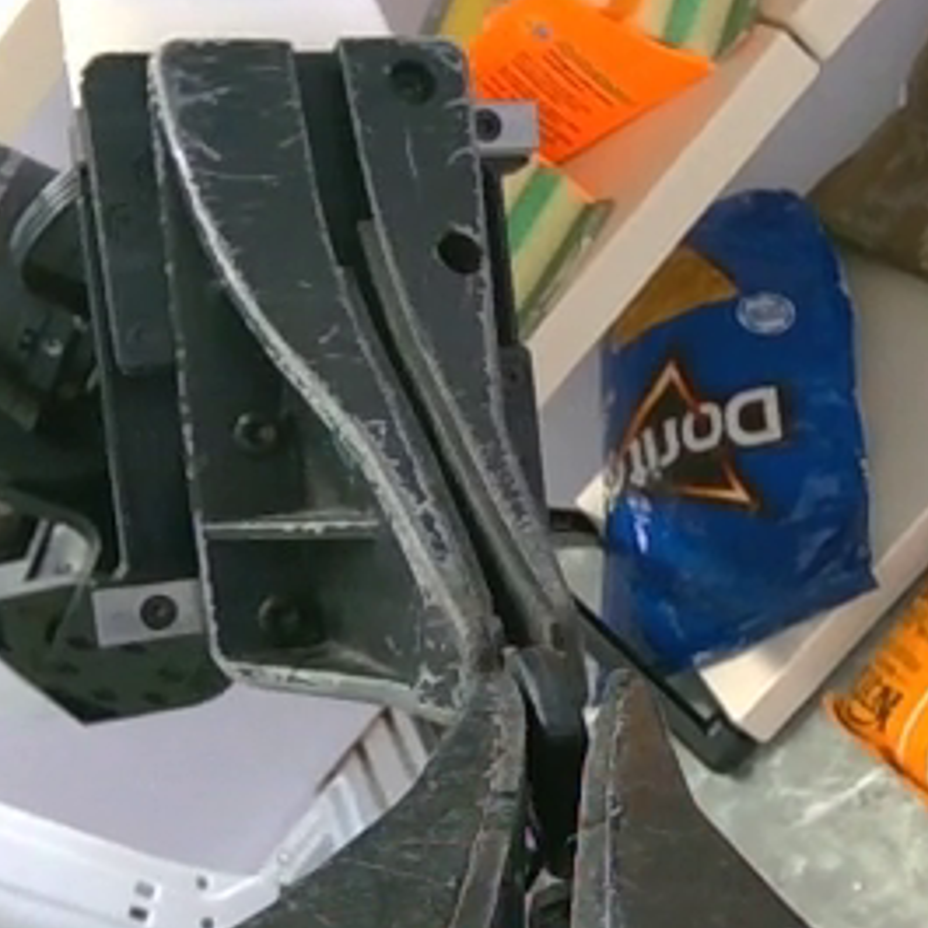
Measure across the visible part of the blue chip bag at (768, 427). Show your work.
Physical size ≈ 13.4 cm
Edges: (608, 439), (860, 421)
Size in pixels = sqrt((860 - 608)^2 + (439 - 421)^2) = 253 px
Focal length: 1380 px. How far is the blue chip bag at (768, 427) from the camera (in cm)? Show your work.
Distance from the camera = focal length * physical size / size in pixels = 1380 * 13.4 / 253 = 73.1 cm
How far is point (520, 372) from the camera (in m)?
0.232
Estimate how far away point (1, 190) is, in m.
0.283
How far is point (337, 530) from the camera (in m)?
0.204
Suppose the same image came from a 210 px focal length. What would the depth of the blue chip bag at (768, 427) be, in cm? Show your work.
Distance from the camera = focal length * physical size / size in pixels = 210 * 13.4 / 253 = 11.1 cm
